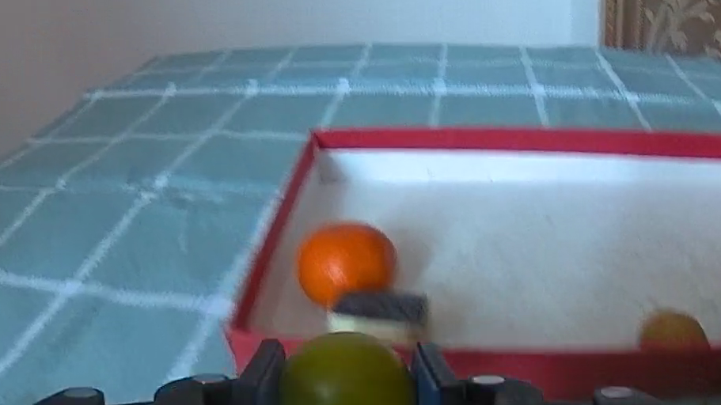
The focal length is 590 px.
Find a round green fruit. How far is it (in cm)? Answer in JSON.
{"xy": [347, 392], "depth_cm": 12.1}
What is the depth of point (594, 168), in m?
0.35
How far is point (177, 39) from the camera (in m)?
0.86
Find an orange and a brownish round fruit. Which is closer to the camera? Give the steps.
Orange: at (342, 256), depth ≈ 24.4 cm
Brownish round fruit: at (667, 328), depth ≈ 20.3 cm
Depths: 20.3 < 24.4
Closer: brownish round fruit
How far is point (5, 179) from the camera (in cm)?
42.2
